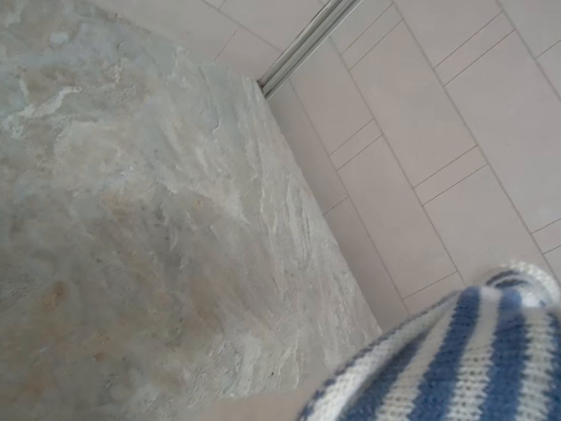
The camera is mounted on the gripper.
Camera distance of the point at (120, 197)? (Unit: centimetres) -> Around 41.8 cm.
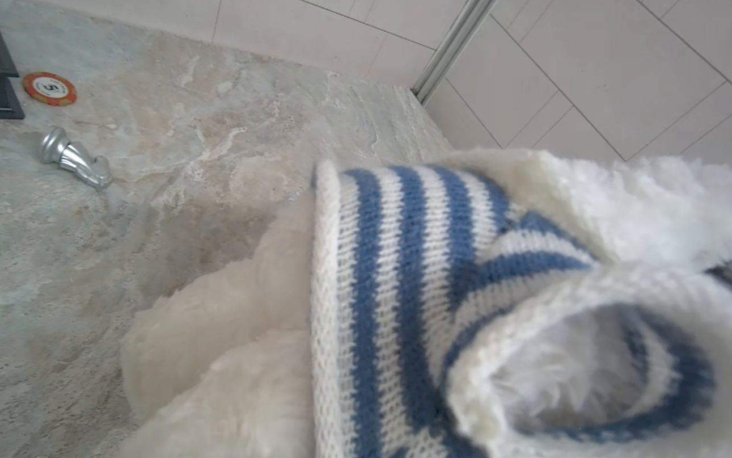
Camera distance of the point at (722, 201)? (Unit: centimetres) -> Around 14.1 cm.
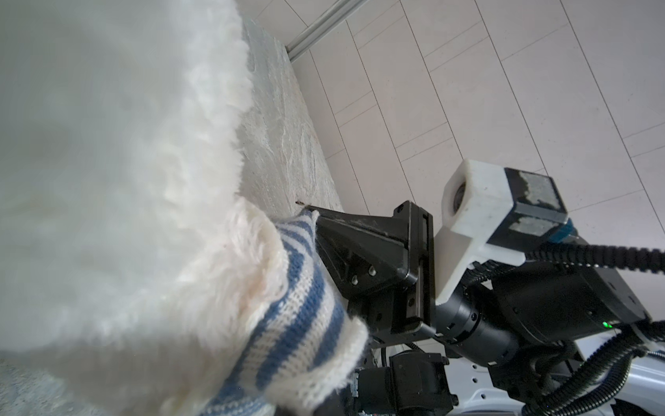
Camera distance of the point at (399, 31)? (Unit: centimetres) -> Around 70.2 cm.
